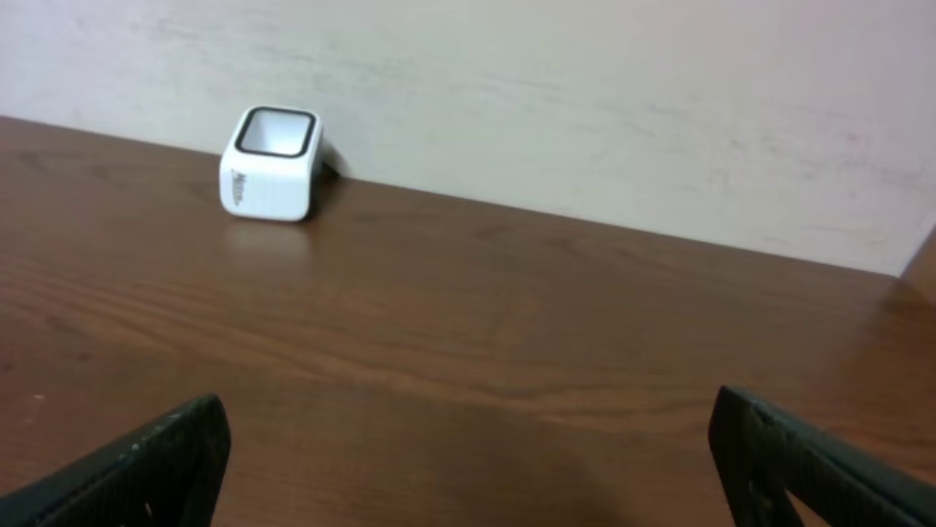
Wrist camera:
The straight-line distance between the gripper tips and the white barcode scanner at (271,160) is 16.9 inches.
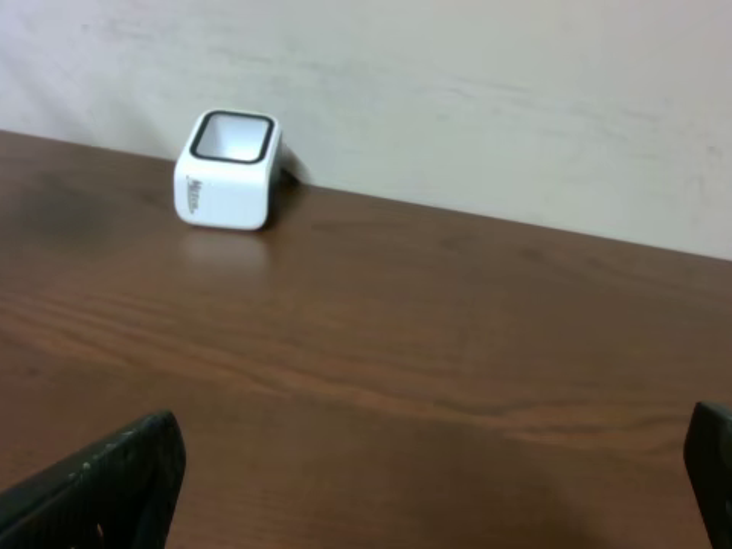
The straight-line distance between the gripper tips and the white barcode scanner at (227,166) is 16.9 inches.
